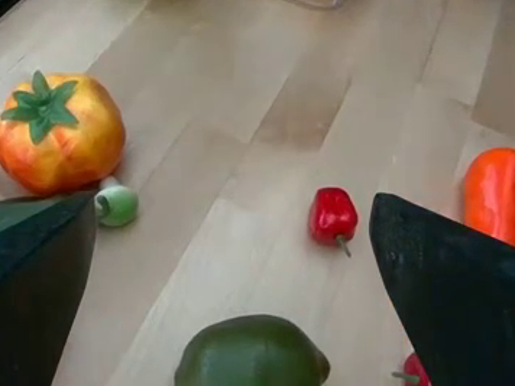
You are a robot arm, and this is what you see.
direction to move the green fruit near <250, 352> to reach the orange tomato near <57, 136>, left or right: left
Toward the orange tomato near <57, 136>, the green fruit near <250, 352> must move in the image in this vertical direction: up.
